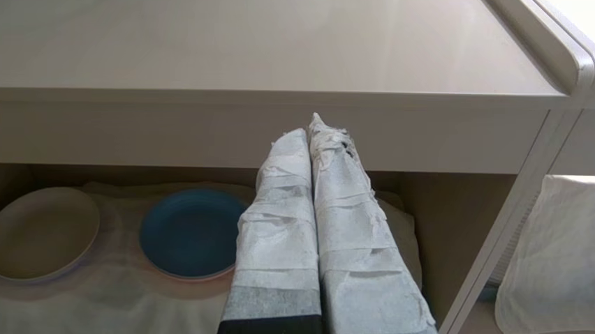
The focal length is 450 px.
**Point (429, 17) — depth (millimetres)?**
Its depth is about 498 millimetres.

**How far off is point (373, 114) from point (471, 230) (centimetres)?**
I'd say 27 centimetres.

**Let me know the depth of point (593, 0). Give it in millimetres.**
Approximately 556 millimetres.

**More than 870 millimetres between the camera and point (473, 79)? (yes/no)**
No.

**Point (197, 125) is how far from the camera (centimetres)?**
Looks like 40 centimetres.

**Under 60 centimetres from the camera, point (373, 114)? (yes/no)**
Yes.

